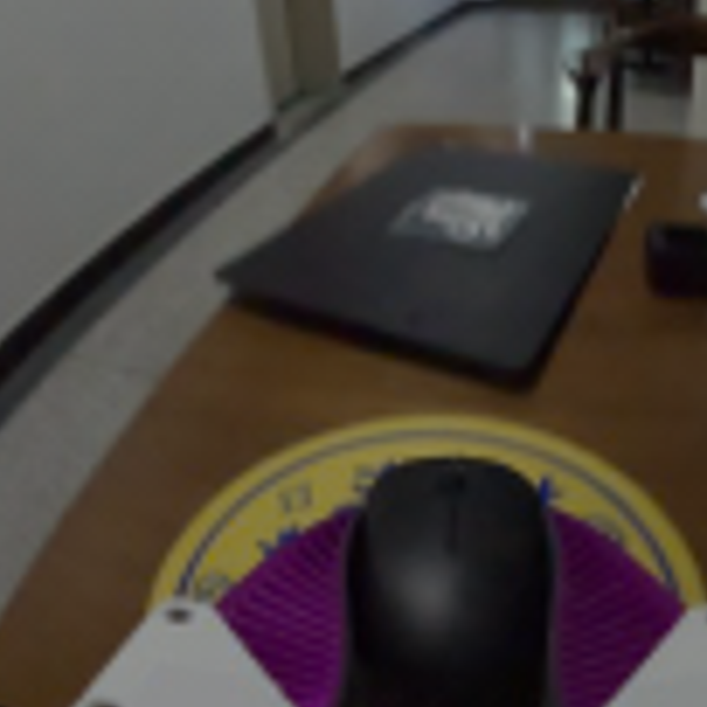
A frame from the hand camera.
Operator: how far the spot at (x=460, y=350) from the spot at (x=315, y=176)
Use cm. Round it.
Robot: 235 cm
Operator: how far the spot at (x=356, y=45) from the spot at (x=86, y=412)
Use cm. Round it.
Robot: 317 cm
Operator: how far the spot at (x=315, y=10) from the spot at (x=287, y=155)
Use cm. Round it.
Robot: 115 cm
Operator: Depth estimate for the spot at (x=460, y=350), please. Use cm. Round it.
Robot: 32 cm
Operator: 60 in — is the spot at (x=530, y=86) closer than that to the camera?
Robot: no
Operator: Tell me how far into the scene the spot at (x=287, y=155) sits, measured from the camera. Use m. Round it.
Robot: 2.80 m
